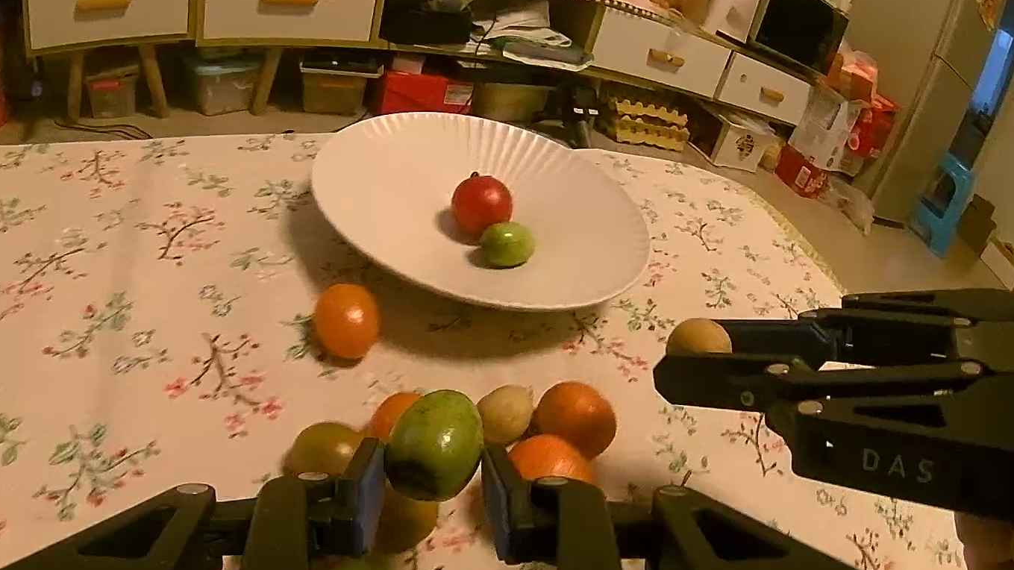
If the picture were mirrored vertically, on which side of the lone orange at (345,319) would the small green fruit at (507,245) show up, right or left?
right
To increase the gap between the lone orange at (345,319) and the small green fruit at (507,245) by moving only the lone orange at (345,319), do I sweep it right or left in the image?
left
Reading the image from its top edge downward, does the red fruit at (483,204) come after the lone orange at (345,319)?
no
